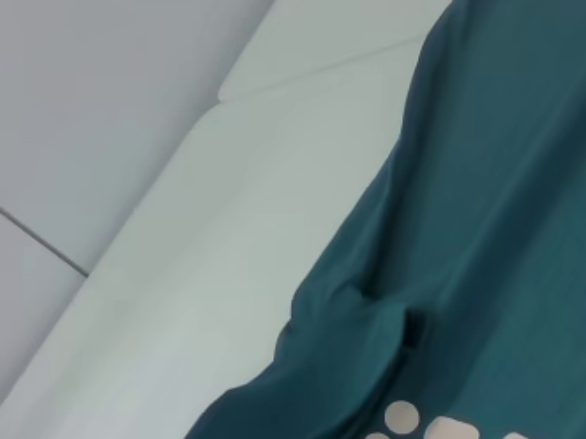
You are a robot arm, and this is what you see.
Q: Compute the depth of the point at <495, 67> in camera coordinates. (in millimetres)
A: Depth: 557 millimetres.
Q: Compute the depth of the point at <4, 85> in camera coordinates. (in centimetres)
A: It's about 86.1 centimetres away.
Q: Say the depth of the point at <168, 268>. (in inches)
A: Roughly 29.8 inches from the viewpoint.
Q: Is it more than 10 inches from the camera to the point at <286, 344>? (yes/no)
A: Yes
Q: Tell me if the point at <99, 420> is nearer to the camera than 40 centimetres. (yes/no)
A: No
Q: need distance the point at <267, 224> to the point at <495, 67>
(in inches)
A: Around 7.2 inches, point to point.
